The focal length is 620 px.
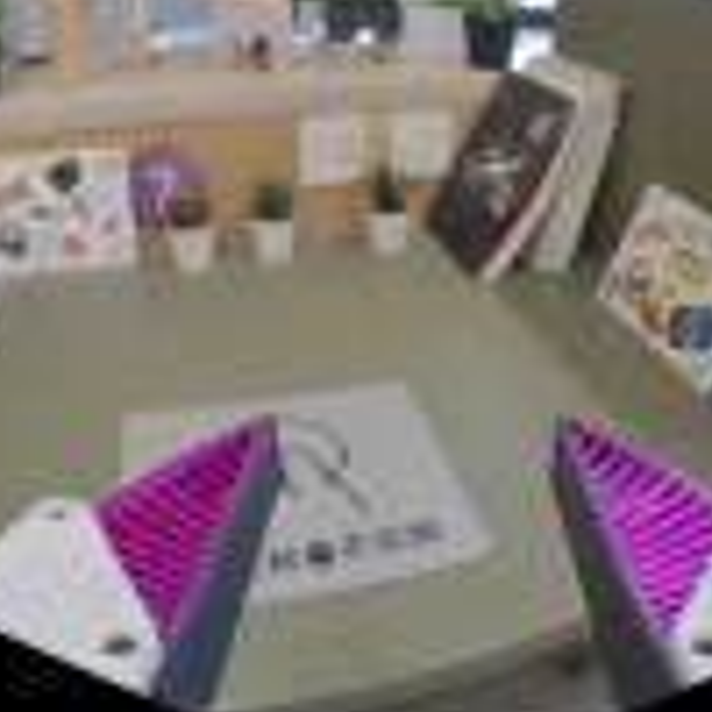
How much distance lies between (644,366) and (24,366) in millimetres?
621

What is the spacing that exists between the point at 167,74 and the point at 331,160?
9.96 inches

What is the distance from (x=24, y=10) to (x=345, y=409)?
0.808 meters

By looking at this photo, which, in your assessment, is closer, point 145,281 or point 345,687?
point 345,687

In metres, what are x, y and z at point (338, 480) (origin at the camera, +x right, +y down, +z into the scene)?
(-0.015, 0.099, 0.482)

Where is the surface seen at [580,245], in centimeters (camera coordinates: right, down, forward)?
(29.9, -13.8, 78.8)

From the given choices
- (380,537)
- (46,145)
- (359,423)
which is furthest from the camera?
(46,145)

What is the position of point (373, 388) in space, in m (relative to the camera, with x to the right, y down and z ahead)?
(0.016, 0.030, 0.572)

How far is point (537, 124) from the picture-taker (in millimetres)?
670

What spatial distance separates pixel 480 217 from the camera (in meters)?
0.738

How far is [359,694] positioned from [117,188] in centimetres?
61.5

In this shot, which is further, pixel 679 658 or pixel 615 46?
pixel 615 46

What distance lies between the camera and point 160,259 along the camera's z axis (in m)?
0.762

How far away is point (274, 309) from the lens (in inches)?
26.63

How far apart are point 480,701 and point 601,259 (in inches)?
29.71

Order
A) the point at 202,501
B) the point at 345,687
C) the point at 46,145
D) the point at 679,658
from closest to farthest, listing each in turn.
the point at 679,658 → the point at 202,501 → the point at 345,687 → the point at 46,145

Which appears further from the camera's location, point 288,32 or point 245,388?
point 288,32

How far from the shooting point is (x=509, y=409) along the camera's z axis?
54.6 centimetres

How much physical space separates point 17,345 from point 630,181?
28.28 inches

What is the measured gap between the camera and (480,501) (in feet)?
1.528

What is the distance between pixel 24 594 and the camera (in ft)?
0.275

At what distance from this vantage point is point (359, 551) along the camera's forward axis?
428mm

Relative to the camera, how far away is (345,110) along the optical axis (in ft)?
2.388
